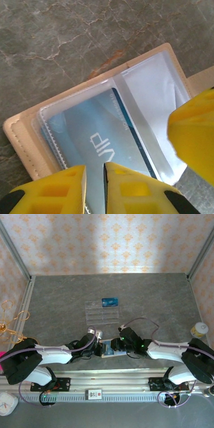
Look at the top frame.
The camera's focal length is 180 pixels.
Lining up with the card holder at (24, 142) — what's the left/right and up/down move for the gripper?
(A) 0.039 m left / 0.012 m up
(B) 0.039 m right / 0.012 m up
(A) 0.039 m left / 0.012 m up
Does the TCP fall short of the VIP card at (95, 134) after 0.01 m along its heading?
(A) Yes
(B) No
(A) Yes
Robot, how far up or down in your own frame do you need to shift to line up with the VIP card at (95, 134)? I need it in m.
0.009 m up
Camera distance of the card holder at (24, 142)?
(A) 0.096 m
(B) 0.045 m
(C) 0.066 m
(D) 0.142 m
(A) 0.096 m
